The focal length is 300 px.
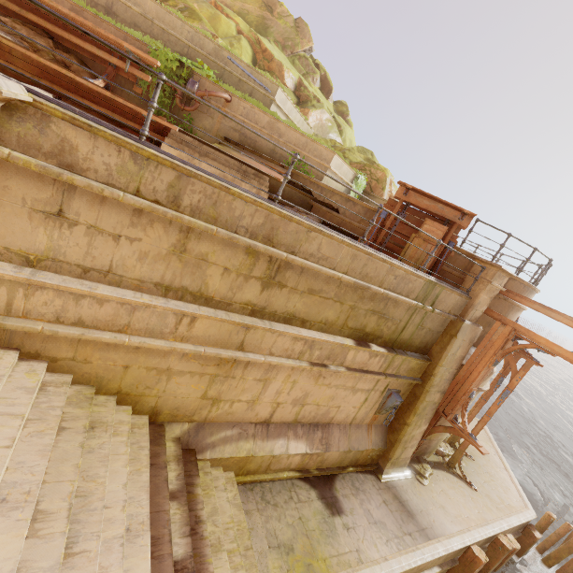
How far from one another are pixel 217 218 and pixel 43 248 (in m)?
2.35

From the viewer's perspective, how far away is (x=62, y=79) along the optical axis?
739 cm

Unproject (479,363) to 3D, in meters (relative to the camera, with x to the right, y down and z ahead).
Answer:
(5.74, 2.28, 8.89)

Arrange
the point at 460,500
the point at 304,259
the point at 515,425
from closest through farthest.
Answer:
the point at 304,259 < the point at 460,500 < the point at 515,425

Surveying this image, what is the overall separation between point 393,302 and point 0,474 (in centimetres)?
712

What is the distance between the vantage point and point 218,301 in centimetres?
543

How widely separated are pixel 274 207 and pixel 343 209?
538 cm

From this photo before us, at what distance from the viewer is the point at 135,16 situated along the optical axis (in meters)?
10.1

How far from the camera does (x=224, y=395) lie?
6.24 metres

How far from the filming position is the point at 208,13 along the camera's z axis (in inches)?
659

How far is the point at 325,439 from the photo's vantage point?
26.3 feet

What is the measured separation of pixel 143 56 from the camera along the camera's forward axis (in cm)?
875

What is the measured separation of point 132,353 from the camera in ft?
16.5

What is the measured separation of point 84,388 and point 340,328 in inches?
198

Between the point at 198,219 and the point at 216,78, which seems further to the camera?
the point at 216,78

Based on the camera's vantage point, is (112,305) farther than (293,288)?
No

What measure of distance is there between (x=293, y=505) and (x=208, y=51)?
48.5ft

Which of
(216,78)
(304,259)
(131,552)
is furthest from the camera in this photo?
(216,78)

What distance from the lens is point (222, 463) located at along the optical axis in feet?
21.4

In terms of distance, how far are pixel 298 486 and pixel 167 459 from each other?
369 cm

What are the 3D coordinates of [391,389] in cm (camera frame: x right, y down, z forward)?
(300, 293, 857)

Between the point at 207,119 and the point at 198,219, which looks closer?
the point at 198,219

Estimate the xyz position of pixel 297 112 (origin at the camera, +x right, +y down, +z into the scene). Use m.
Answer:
(0.55, -8.46, 14.41)
